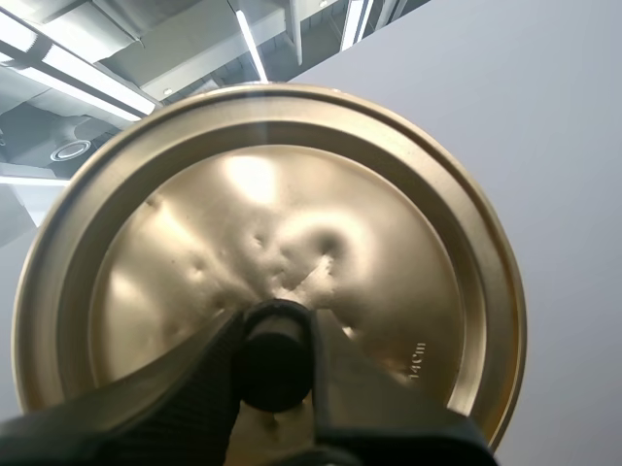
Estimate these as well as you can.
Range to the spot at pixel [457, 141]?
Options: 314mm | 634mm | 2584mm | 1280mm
314mm
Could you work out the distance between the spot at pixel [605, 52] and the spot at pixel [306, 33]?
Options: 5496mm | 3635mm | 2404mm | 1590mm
2404mm
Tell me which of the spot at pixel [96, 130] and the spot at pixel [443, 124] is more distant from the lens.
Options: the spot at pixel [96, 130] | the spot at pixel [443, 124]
the spot at pixel [96, 130]
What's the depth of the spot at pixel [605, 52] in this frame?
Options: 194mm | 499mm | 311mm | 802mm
311mm
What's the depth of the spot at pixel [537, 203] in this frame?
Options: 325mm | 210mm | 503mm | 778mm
325mm
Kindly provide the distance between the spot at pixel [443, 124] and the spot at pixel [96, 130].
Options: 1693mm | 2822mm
2822mm
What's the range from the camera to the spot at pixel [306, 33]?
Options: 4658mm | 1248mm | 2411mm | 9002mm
2411mm
